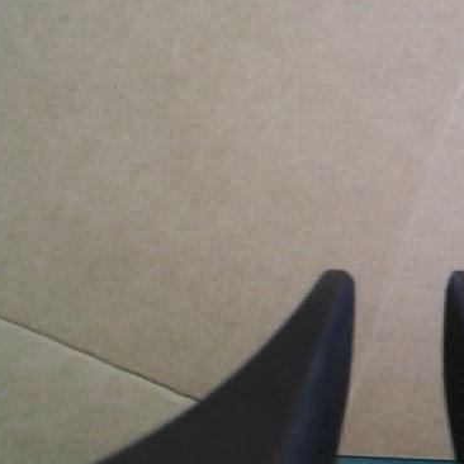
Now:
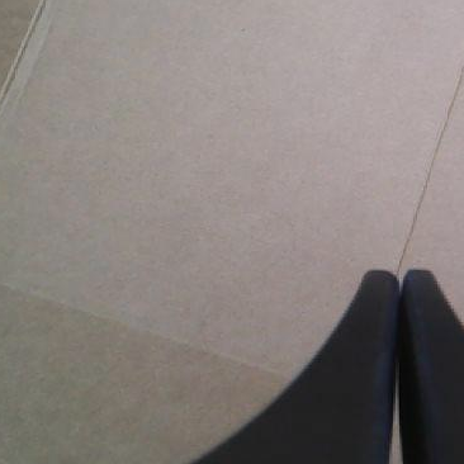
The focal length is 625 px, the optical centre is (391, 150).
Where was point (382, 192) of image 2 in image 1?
[448, 174]
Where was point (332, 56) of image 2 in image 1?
[393, 48]
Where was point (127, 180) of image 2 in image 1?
[169, 164]
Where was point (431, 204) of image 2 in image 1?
out of view
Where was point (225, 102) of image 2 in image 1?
[280, 89]
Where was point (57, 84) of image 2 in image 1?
[109, 75]
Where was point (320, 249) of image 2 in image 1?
[379, 233]
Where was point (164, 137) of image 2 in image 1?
[213, 122]
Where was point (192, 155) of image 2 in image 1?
[241, 139]
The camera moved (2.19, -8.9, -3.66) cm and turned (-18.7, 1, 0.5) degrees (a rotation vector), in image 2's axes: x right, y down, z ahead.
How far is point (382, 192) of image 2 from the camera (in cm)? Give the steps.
Same point in image 1: (448, 174)
Lens distortion: small
Corrected for the turn = (448, 174) rotated by (18.7, -1, -0.5) degrees = (438, -36)
Parallax in y = -36 - 192 = -228 px
Pixels from centre = -36 - 150 = -186 px
Depth = (focal length * move down - pixels from centre * move ahead) / parallax = (625 * (-8.9) - (-186) * (-3.66)) / (-228) = (-5562.5 - 680.76) / (-228) = -6243.26 / (-228) = 27.4 cm
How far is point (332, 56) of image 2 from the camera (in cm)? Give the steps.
Same point in image 1: (393, 48)
Lens distortion: small
Corrected for the turn = (393, 48) rotated by (18.7, -1, -0.5) degrees = (380, -182)
Parallax in y = -182 - 56 = -238 px
Pixels from centre = -182 - 150 = -332 px
Depth = (focal length * move down - pixels from centre * move ahead) / parallax = (625 * (-8.9) - (-332) * (-3.66)) / (-238) = (-5562.5 - 1215.12) / (-238) = -6777.62 / (-238) = 28.5 cm
